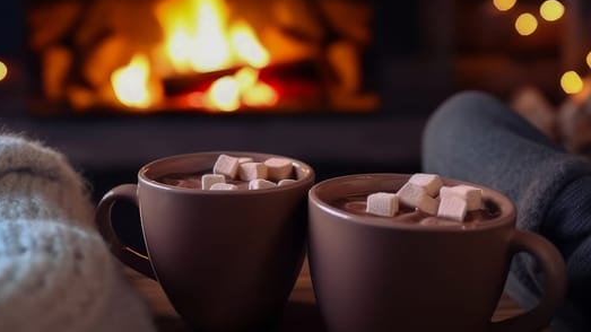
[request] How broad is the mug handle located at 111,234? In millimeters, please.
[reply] approximately 20 mm
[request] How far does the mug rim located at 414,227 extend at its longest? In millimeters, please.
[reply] approximately 92 mm
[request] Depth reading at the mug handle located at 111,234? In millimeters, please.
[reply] approximately 574 mm
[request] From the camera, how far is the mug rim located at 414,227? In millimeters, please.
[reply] approximately 464 mm
